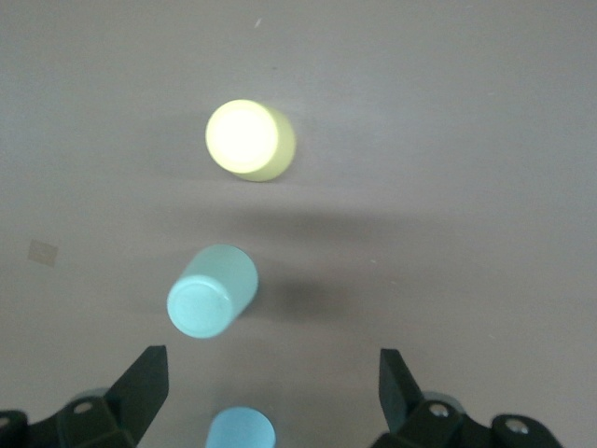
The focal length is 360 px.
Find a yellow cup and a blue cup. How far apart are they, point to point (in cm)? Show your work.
Yellow cup: pixel (247, 140), depth ≈ 27.7 cm
Blue cup: pixel (241, 429), depth ≈ 37.4 cm
Offset across the image ≈ 27.9 cm
Depth offset = 37.4 - 27.7 = 9.7 cm
Distance = √(offset across the image² + depth offset²) = √(27.9² + 9.7²) = 29.5 cm
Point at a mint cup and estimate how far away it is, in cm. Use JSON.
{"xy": [209, 295], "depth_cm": 29.5}
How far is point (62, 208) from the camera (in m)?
0.38
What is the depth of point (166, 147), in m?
0.36
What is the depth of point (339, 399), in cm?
39.9
